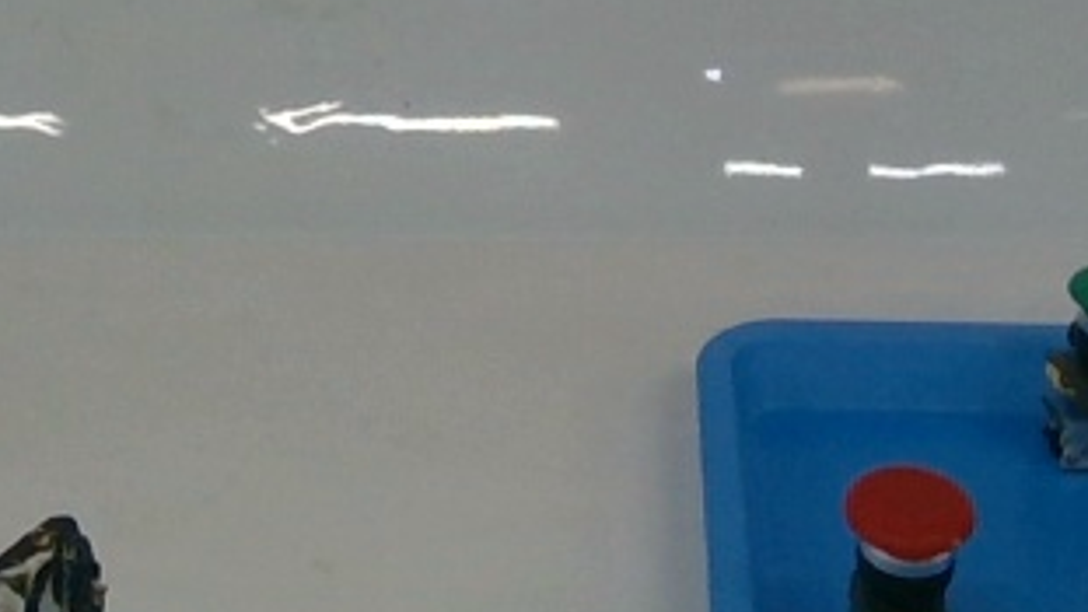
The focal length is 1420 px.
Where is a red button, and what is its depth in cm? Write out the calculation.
Position in the image: (907, 519)
Edge pixels: (858, 478), (960, 546)
Size in the image = √((960 − 858)² + (546 − 478)²) = 123 px
Physical size ≈ 3.6 cm
Distance = focal length × physical size / size in the image = 1420 × 3.6 / 123 = 41.6 cm
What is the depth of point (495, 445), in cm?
57.2
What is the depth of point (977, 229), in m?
0.732
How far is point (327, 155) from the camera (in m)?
0.738
